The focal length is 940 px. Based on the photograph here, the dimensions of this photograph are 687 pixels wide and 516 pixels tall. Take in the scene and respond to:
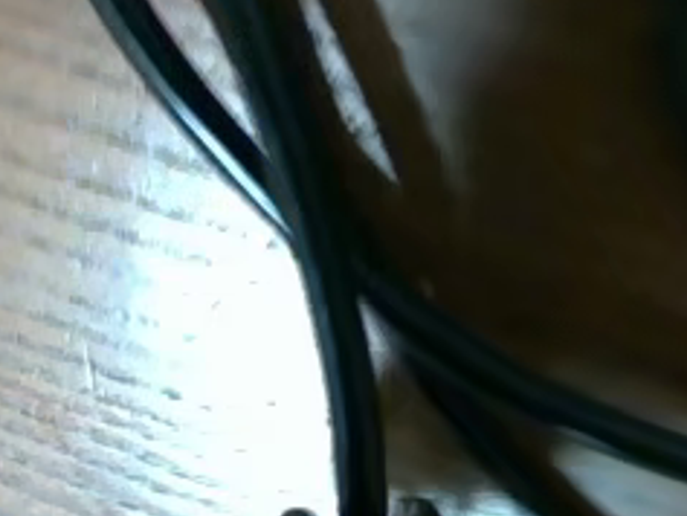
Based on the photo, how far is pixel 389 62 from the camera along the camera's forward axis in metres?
0.085

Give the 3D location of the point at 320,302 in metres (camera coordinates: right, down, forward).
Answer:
(-0.002, 0.004, 0.092)

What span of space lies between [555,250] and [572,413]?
0.054 ft

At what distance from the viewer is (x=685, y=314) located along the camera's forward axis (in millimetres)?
88

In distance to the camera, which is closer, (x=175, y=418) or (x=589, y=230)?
(x=589, y=230)

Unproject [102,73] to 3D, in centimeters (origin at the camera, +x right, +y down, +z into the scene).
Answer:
(-2.4, -1.8, 9.3)

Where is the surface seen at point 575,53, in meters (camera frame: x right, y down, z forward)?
(0.020, -0.018, 0.081)

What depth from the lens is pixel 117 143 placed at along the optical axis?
96 mm

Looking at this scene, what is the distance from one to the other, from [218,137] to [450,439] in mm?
40

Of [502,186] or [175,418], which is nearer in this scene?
[502,186]

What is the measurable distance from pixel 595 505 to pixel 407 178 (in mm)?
40

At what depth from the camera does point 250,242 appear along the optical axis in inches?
3.79

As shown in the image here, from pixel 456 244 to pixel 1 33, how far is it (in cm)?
5.0

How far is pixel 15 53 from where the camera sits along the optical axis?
0.310 ft

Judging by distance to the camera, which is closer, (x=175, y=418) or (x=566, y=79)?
(x=566, y=79)

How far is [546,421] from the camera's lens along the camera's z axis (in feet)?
0.309

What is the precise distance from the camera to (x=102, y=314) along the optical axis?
105 millimetres

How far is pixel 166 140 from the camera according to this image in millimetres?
94

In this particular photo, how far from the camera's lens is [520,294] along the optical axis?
0.299 feet

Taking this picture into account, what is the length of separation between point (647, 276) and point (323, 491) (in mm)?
44
